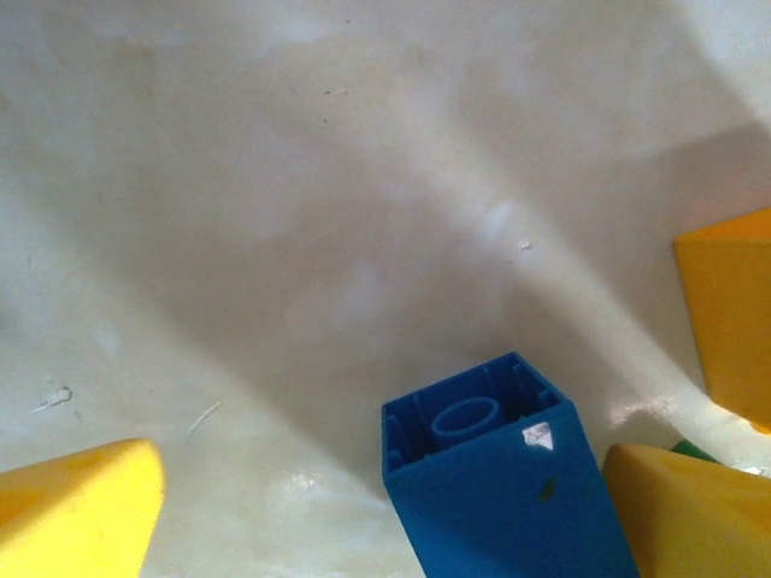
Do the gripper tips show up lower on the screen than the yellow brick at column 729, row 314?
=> yes
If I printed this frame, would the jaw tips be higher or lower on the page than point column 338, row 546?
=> higher
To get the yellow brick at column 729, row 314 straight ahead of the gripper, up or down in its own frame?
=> up
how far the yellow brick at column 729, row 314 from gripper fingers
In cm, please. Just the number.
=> 7.3
